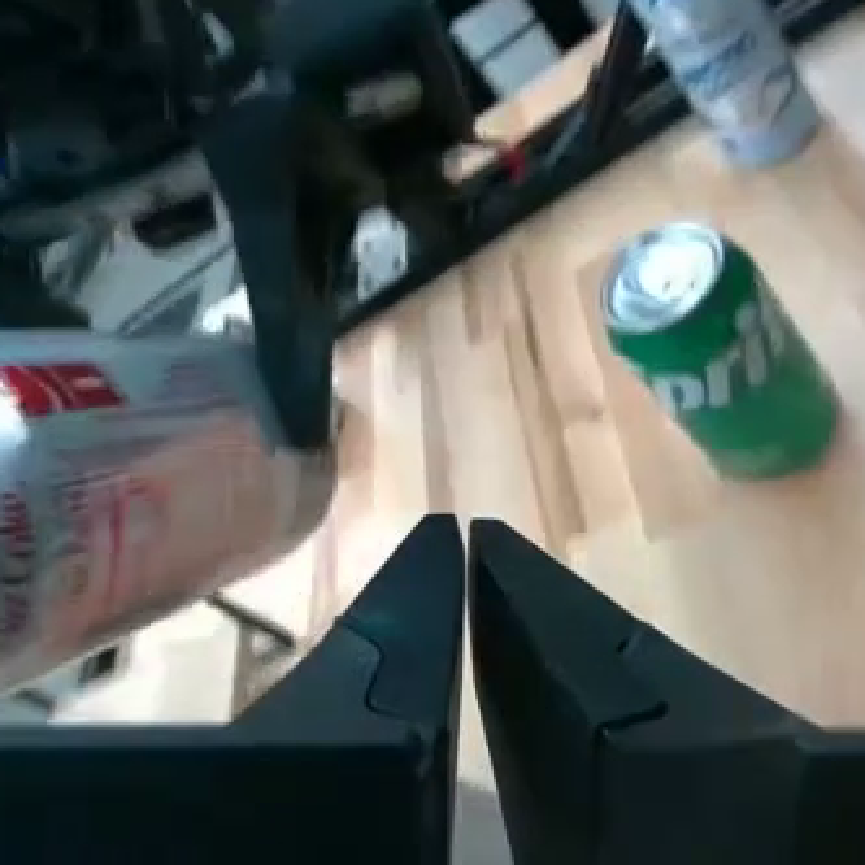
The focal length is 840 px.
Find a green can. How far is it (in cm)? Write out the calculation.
Position in the image: (705, 336)
Endpoints: (664, 403), (778, 306)
Size in pixels = √((778 − 664)² + (403 − 306)²) = 150 px
Physical size ≈ 5.9 cm
Distance = focal length × physical size ÷ size in pixels = 840 × 5.9 ÷ 150 = 33.0 cm
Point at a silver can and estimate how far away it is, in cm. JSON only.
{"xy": [1, 489], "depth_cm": 13.0}
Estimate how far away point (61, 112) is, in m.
0.214
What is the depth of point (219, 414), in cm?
17.7
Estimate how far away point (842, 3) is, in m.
0.531
